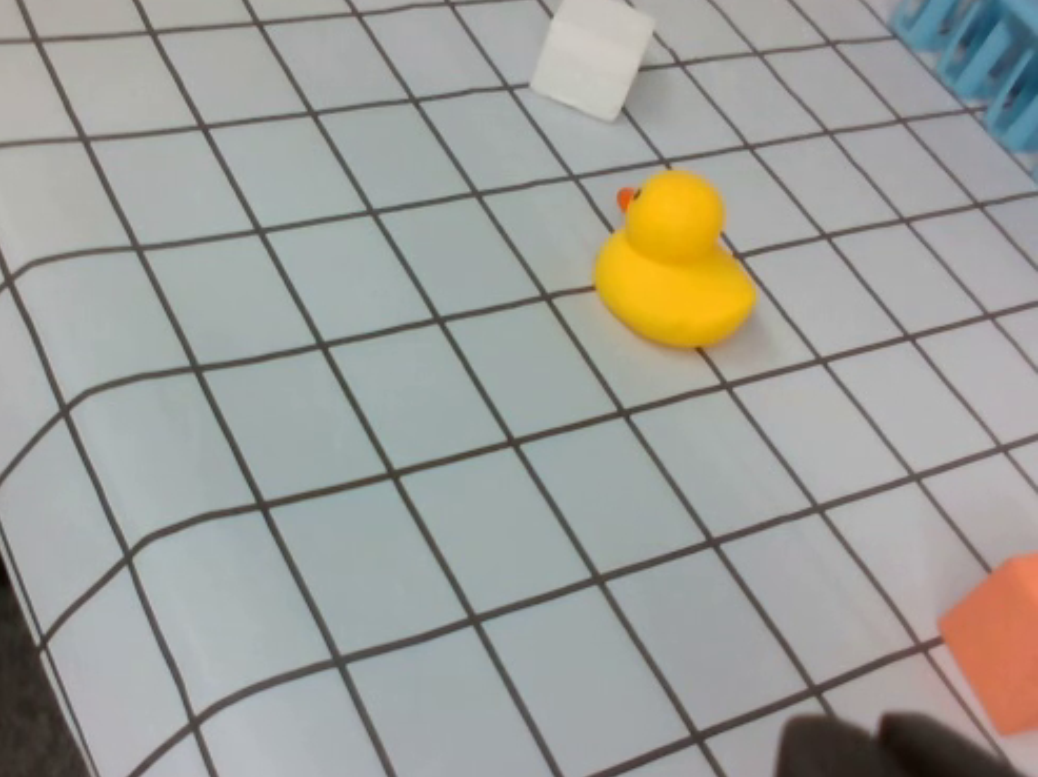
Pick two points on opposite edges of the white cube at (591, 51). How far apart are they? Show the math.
Actual size ≈ 3.4 cm
Opposite edges: (548, 34), (637, 71)
Size in the image = sqrt((637 - 548)^2 + (71 - 34)^2) = 96 px
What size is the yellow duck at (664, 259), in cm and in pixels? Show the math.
Actual size ≈ 5.2 cm
Opposite edges: (638, 191), (698, 346)
Size in the image = sqrt((698 - 638)^2 + (346 - 191)^2) = 166 px
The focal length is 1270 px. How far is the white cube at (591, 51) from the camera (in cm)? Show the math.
Distance from the camera = focal length * actual size / size in the image = 1270 * 3.4 / 96 = 45.0 cm
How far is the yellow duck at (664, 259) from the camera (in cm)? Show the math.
Distance from the camera = focal length * actual size / size in the image = 1270 * 5.2 / 166 = 39.8 cm
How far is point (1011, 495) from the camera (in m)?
0.398
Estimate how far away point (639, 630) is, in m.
0.338
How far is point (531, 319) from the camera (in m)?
0.399
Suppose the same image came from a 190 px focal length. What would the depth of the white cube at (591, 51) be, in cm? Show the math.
Distance from the camera = focal length * actual size / size in the image = 190 * 3.4 / 96 = 6.7 cm
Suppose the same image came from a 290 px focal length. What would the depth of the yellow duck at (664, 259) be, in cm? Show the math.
Distance from the camera = focal length * actual size / size in the image = 290 * 5.2 / 166 = 9.1 cm
